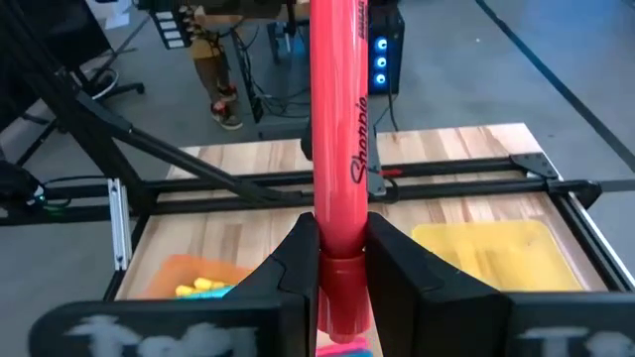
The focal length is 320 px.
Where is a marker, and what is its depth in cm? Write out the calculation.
Pixel: (337, 149)
Edge pixels: (314, 171), (367, 171)
Size in the image = 367 - 314 = 53 px
True size ~ 1.6 cm
Depth = focal length * true size / size in the image = 320 * 1.6 / 53 = 9.7 cm
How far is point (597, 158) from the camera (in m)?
1.682
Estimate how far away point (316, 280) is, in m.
0.069
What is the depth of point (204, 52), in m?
1.845
